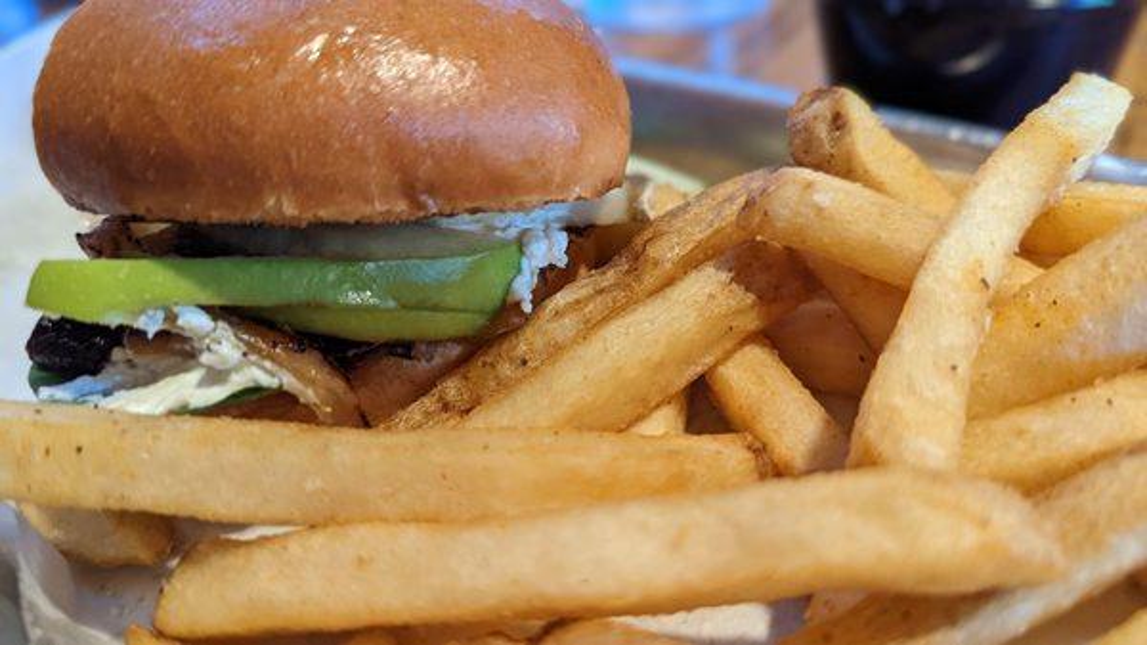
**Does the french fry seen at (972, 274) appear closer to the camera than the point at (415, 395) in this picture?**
yep

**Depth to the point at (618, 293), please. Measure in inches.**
~12.4 inches

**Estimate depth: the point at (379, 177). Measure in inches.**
~11.7 inches

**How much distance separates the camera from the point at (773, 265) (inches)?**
~12.2 inches

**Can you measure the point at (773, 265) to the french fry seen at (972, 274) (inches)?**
~1.7 inches

